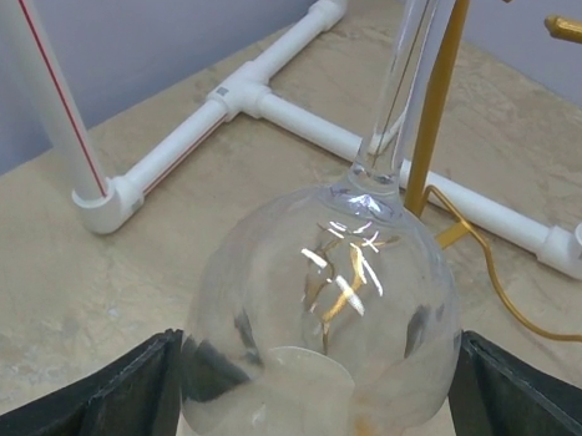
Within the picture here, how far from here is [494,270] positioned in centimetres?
42.1

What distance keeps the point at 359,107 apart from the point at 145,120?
22.2 centimetres

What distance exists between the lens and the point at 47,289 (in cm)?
44.4

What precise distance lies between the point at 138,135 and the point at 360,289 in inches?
18.73

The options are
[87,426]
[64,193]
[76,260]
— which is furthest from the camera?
[64,193]

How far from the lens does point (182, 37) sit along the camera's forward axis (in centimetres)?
59.7

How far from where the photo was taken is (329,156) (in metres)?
0.531

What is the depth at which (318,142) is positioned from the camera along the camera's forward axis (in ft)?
1.720

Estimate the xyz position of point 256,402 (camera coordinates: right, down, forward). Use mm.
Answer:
(-7, 40, 118)

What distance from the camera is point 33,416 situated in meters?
0.084

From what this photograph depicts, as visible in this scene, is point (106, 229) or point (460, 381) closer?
point (460, 381)

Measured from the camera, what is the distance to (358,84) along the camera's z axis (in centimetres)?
59.5

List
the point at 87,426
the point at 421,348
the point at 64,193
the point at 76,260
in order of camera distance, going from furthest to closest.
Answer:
the point at 64,193 > the point at 76,260 > the point at 421,348 > the point at 87,426

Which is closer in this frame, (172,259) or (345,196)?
(345,196)

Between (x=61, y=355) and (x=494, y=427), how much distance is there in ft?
1.240

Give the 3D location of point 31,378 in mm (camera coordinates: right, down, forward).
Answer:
(-188, 116, 401)

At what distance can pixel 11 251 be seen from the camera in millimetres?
467

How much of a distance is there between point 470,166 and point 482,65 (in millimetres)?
164

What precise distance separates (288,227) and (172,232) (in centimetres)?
37.1

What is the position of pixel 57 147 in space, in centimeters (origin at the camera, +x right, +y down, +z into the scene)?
(-16.2, -4.9, 38.8)

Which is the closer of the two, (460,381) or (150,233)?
(460,381)

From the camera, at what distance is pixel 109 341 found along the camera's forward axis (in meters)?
0.417
